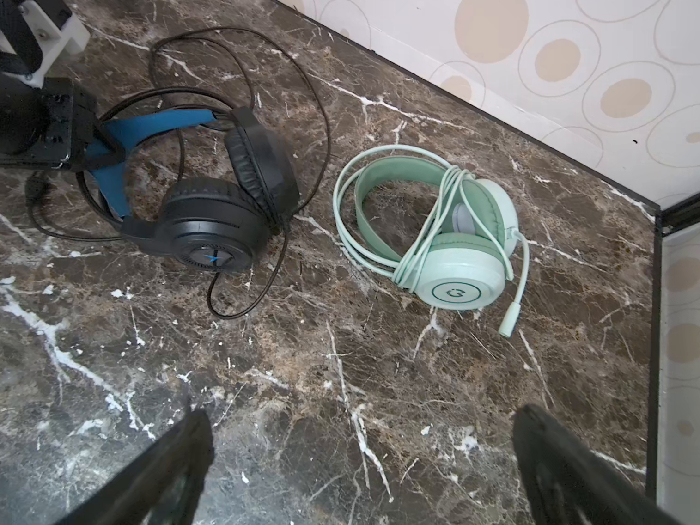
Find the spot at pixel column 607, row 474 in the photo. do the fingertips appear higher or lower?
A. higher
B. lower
A
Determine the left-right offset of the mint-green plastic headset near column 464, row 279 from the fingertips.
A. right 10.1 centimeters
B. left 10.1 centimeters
A
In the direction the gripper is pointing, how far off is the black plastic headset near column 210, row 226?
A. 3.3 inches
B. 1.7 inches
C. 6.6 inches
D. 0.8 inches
C
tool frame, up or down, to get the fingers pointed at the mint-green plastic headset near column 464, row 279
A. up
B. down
B
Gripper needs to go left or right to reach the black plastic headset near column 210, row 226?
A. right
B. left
B
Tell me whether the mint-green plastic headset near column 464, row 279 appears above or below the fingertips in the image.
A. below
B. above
B
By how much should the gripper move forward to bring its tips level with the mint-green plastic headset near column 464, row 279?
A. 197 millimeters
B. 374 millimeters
A
